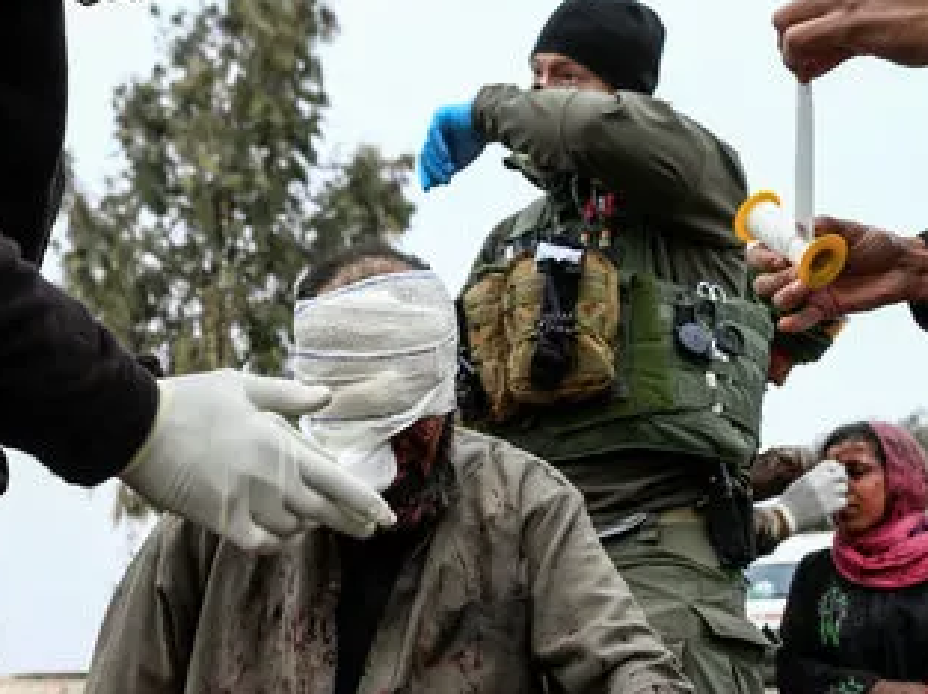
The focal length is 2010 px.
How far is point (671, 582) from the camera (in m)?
2.647
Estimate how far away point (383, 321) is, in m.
2.026
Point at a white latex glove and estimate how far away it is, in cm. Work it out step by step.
Position in the image: (247, 461)
Edges: (155, 422), (392, 520)
Size in pixels = √((392 − 155)² + (520 − 422)²) = 256 px
True size ≈ 18.8 cm
Distance from the camera = focal length × true size / size in pixels = 2010 × 18.8 / 256 = 147.6 cm
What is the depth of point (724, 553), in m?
2.718
